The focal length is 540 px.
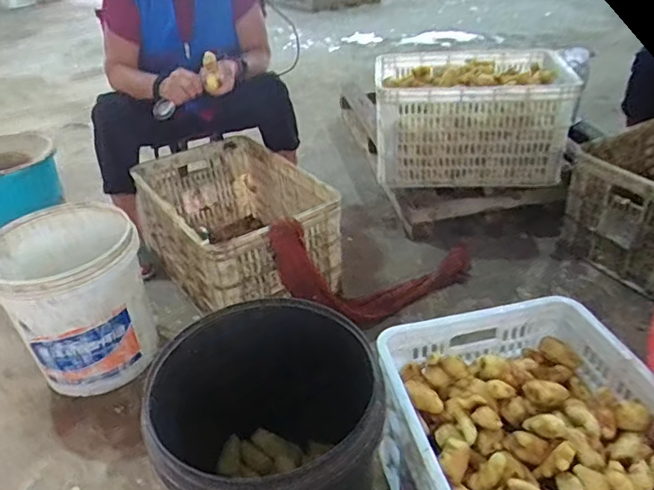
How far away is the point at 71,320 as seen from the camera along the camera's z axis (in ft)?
3.29

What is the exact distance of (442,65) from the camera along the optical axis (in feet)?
4.92

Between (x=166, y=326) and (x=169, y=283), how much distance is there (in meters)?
0.15

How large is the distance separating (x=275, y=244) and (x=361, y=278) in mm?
363

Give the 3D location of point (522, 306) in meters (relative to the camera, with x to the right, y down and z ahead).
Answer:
(0.326, 0.103, 0.897)

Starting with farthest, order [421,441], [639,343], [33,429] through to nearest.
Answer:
[639,343] → [33,429] → [421,441]

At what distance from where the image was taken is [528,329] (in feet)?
3.04

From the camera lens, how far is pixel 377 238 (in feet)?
5.37

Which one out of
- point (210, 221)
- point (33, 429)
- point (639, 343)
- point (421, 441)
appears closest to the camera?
point (421, 441)

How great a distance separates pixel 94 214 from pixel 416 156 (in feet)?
2.62

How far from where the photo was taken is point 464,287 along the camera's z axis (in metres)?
1.36

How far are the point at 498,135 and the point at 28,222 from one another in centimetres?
111.0

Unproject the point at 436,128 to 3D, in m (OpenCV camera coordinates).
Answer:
(0.274, -0.292, 1.354)

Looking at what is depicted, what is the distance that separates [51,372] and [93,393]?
9.3 centimetres

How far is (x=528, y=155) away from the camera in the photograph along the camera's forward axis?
140.4 centimetres

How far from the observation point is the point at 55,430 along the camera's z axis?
107.9cm

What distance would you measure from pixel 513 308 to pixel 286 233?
46.8 centimetres

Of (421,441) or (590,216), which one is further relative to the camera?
(590,216)

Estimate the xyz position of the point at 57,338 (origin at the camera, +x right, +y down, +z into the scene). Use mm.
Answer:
(-515, 179, 1025)

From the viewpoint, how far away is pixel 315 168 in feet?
6.26

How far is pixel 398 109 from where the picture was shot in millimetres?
1335

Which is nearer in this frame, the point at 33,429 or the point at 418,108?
the point at 33,429
